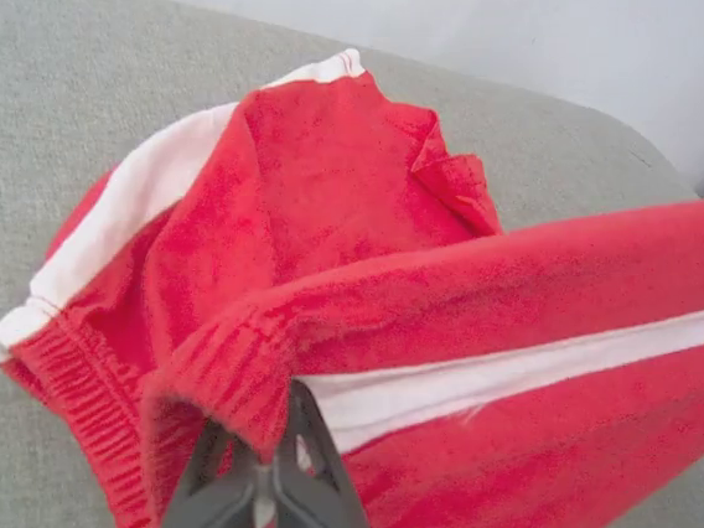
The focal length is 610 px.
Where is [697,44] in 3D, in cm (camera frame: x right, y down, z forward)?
(40.7, -25.8, 79.4)

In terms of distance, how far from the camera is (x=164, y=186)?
246 mm

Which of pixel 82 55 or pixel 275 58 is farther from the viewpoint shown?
pixel 275 58

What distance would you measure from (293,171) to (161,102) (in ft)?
0.239

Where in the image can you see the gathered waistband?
[79, 400]

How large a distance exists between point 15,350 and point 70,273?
0.110 feet

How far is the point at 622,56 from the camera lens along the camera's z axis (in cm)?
77.0

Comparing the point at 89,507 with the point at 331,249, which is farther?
the point at 331,249

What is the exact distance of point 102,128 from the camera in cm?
27.0

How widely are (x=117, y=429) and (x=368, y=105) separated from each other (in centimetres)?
26.8

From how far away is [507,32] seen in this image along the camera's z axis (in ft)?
2.250

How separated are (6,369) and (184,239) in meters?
0.081

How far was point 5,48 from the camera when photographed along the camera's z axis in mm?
278

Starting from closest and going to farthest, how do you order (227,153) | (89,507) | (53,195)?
1. (89,507)
2. (53,195)
3. (227,153)

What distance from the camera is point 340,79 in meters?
0.382

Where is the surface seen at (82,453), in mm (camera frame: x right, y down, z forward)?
(-83, 58, 174)

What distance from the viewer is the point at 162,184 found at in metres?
0.247

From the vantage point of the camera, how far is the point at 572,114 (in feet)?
1.911
